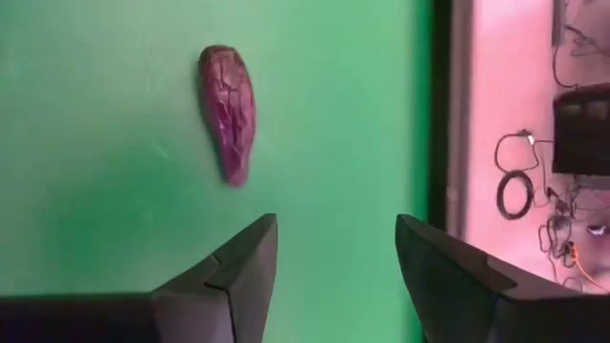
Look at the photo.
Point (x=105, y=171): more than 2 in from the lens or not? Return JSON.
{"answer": true}
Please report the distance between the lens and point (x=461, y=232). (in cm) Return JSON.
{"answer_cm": 20.6}
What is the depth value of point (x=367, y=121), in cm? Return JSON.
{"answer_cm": 18.7}
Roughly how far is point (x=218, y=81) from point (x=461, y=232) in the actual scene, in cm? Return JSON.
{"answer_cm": 17.8}
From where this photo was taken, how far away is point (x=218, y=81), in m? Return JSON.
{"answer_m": 0.129}
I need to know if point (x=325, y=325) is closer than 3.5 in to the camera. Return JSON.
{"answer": false}
